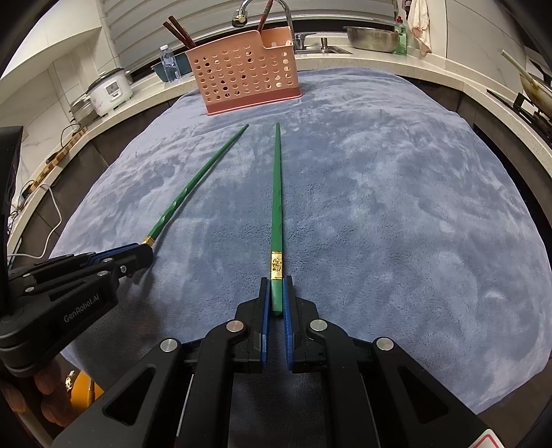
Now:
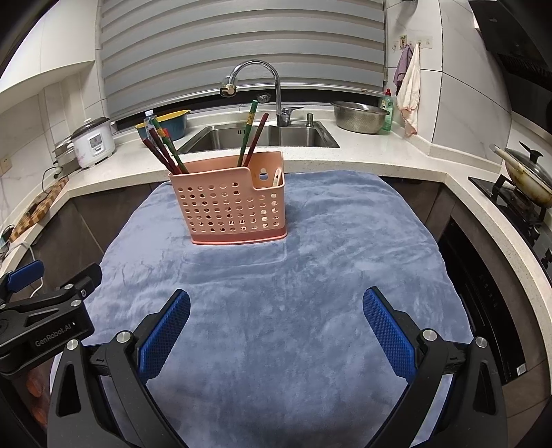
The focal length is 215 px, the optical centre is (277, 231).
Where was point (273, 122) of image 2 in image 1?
hidden
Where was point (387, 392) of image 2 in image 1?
[439, 206]
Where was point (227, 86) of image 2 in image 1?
[238, 16]
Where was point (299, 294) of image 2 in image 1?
[314, 119]
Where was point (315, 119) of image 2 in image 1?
[329, 44]
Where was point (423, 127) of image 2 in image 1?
[436, 46]
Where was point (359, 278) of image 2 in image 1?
[379, 113]
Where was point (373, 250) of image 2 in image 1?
[390, 103]
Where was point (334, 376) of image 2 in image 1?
[363, 178]
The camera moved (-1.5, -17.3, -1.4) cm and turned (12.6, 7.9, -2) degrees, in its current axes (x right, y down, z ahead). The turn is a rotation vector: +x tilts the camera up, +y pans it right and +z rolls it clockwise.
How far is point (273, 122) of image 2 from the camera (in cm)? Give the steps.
Same point in image 1: hidden, so can't triangulate
Depth by eye ≈ 95.1 cm
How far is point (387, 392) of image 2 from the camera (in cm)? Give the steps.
Same point in image 1: (439, 206)
Lens distortion: too large to triangulate
Depth by eye ≈ 17.2 cm
